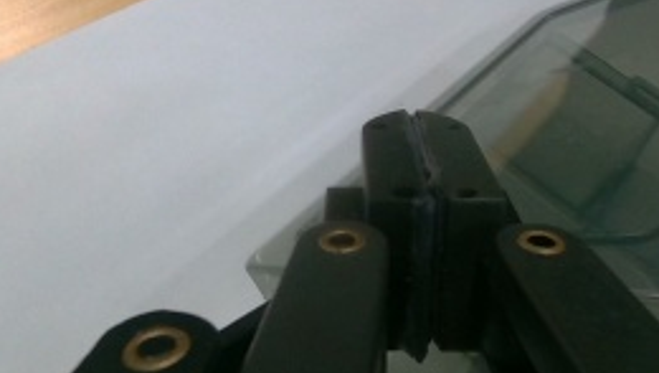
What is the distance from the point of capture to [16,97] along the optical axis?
246mm

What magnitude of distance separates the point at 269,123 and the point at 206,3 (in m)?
0.086

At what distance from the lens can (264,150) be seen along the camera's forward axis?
0.816 ft

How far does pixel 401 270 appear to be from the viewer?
0.090m

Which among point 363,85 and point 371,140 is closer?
point 371,140

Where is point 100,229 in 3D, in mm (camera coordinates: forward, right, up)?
(216, -87, -17)

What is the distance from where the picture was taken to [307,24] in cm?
30.2

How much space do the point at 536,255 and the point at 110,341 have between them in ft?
0.184

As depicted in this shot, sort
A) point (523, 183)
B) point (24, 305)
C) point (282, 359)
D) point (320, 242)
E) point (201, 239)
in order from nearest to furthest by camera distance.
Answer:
point (282, 359), point (320, 242), point (24, 305), point (201, 239), point (523, 183)

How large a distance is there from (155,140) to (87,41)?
67mm

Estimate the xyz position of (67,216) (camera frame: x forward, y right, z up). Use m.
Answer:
(0.217, -0.099, -0.012)

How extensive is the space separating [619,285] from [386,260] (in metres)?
0.031

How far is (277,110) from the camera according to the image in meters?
0.263

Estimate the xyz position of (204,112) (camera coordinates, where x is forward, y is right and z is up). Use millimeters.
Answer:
(256, -56, 33)

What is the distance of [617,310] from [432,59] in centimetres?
25.3

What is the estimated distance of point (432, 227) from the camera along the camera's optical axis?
0.290 feet

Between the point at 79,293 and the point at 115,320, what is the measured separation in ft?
0.056

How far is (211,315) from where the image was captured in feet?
0.662

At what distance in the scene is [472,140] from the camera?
0.352 ft

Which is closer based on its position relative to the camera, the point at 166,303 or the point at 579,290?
the point at 579,290

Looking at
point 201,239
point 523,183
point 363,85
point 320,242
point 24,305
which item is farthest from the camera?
point 363,85

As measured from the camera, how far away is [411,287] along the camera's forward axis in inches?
3.56

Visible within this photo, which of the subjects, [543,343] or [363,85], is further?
[363,85]
